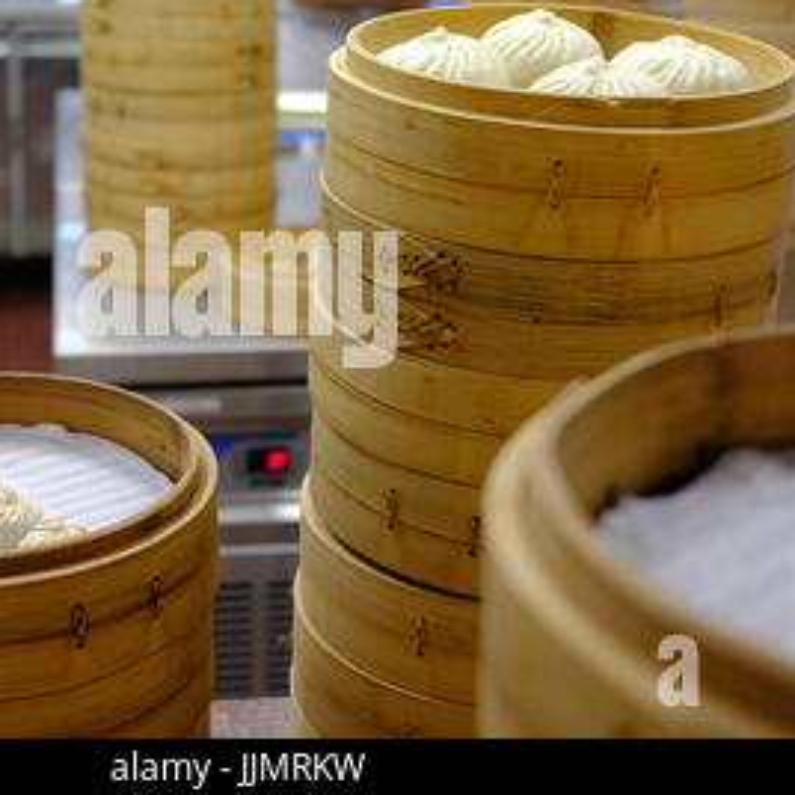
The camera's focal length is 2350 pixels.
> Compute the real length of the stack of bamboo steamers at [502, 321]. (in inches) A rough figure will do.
Judging from the image, the stack of bamboo steamers at [502, 321] is about 17 inches long.
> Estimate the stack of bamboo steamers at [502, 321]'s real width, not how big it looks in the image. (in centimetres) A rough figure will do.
The estimated width of the stack of bamboo steamers at [502, 321] is 24 centimetres.
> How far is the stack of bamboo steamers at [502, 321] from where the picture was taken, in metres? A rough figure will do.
The distance between the lens and the stack of bamboo steamers at [502, 321] is 1.28 metres.
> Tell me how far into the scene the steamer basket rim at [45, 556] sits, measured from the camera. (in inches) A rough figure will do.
The camera is separated from the steamer basket rim at [45, 556] by 49 inches.
